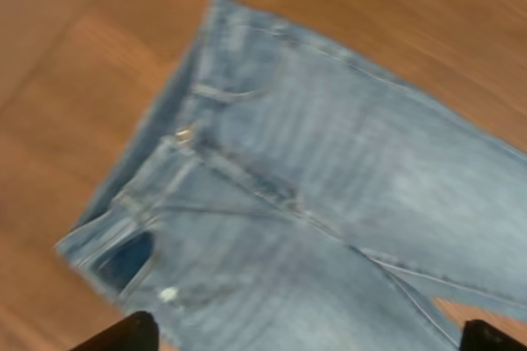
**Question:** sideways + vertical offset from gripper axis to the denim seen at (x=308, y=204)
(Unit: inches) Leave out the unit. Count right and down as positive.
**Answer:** -0.2, 5.6

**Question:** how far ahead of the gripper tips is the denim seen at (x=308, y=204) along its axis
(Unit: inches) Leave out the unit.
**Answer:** 13.8

